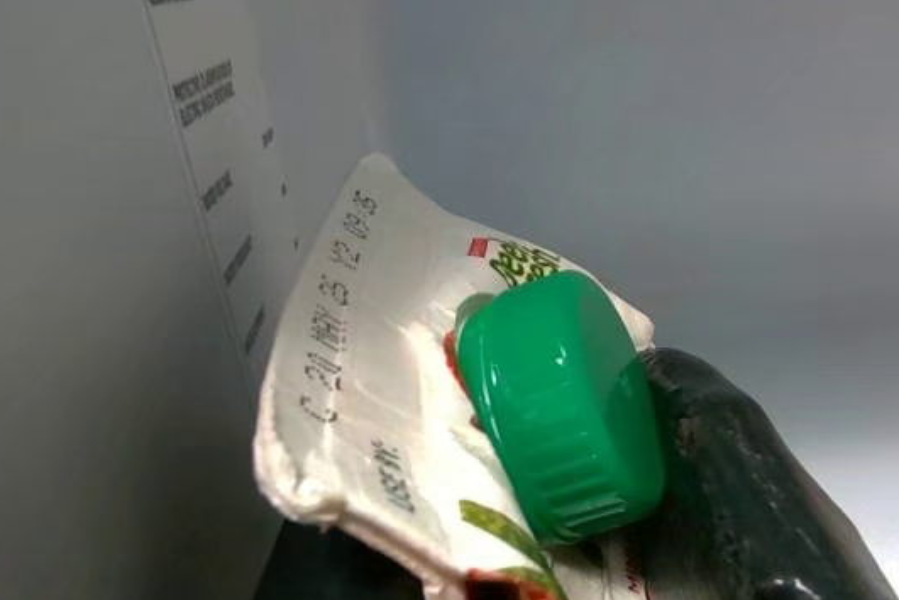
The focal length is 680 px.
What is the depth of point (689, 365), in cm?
7.9
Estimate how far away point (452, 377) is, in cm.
7.5
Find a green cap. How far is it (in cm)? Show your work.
Location: (554, 378)
Edges: (523, 285), (605, 529)
Size in the image = sqrt((605 - 523)^2 + (529 - 285)^2) = 257 px
Physical size ≈ 2.8 cm
Distance from the camera = focal length * physical size / size in the image = 680 * 2.8 / 257 = 7.4 cm
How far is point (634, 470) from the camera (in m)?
0.068
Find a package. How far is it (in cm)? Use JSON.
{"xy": [369, 444], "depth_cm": 6.0}
